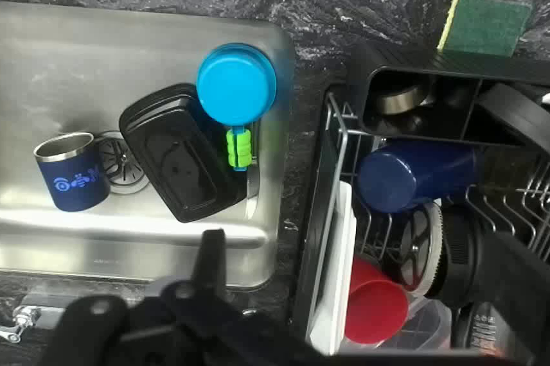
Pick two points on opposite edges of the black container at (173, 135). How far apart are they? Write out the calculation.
True size ≈ 21.1 cm
Opposite edges: (150, 94), (221, 210)
Size in pixels = sqrt((221 - 150)^2 + (210 - 94)^2) = 136 px
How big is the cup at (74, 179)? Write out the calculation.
True size ≈ 11.6 cm
Opposite edges: (60, 135), (85, 209)
Size in pixels = sqrt((85 - 60)^2 + (209 - 135)^2) = 78 px
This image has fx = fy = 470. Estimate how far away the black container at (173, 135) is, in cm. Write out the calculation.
Distance = focal length * true size / size in pixels = 470 * 21.1 / 136 = 72.9 cm
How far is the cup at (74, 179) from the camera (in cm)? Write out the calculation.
Distance = focal length * true size / size in pixels = 470 * 11.6 / 78 = 69.9 cm
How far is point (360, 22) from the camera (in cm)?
52.6
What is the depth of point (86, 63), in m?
0.67
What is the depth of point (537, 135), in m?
0.36
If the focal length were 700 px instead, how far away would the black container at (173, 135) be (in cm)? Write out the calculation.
Distance = focal length * true size / size in pixels = 700 * 21.1 / 136 = 108.6 cm
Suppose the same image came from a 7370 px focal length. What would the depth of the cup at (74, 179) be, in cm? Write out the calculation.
Distance = focal length * true size / size in pixels = 7370 * 11.6 / 78 = 1096.1 cm
